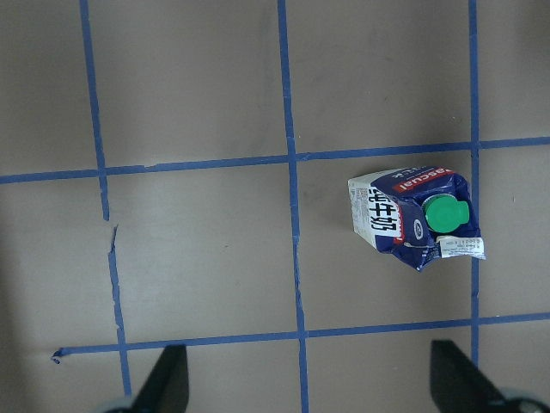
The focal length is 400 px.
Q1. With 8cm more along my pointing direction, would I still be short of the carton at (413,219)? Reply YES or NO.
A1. YES

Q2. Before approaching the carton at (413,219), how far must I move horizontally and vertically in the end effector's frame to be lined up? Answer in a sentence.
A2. It's 10.7cm to the right and 2.5cm up in the gripper's frame.

